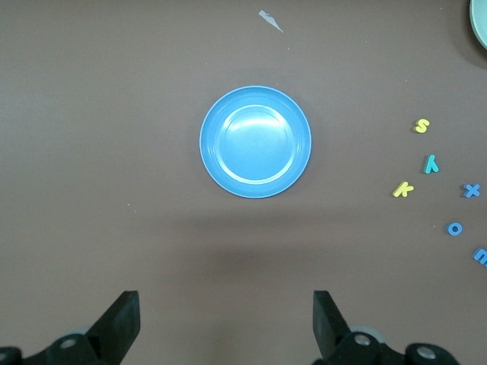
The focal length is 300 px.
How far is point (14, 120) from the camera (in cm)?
55.3
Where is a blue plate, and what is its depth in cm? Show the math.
Pixel: (256, 133)
Edge pixels: (255, 86), (255, 198)
Size in the image = 198 − 86 = 112 px
True size ≈ 19.7 cm
Depth = focal length × true size ÷ size in the image = 300 × 19.7 ÷ 112 = 52.8 cm
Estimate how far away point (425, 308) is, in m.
0.57
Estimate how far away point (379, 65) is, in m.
0.52
